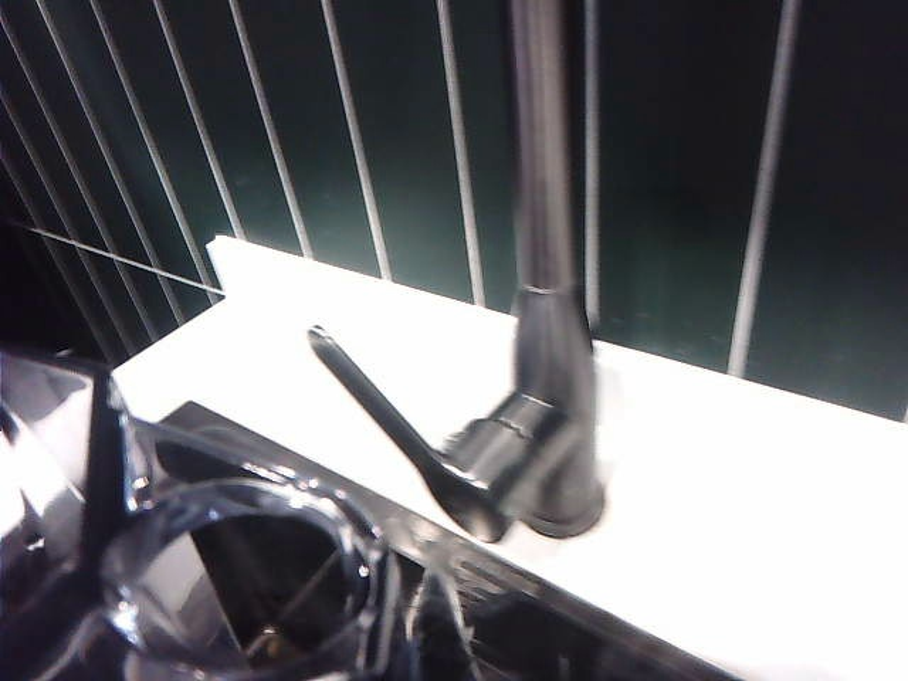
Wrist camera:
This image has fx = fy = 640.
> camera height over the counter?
11.0 in
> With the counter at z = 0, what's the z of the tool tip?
7.7 in
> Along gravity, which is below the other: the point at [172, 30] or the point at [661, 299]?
the point at [661, 299]
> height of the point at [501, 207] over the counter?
5.0 in
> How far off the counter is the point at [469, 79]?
7.6 in
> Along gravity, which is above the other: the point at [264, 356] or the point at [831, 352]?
the point at [831, 352]
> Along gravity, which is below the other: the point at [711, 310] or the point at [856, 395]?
the point at [856, 395]
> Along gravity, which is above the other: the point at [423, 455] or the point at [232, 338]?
the point at [423, 455]
